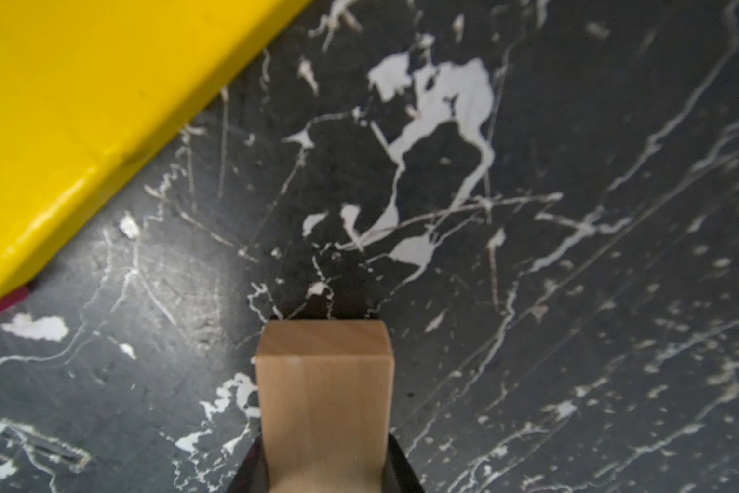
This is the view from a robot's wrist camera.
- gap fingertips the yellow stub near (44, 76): 9.9 cm
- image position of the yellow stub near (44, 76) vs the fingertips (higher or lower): higher
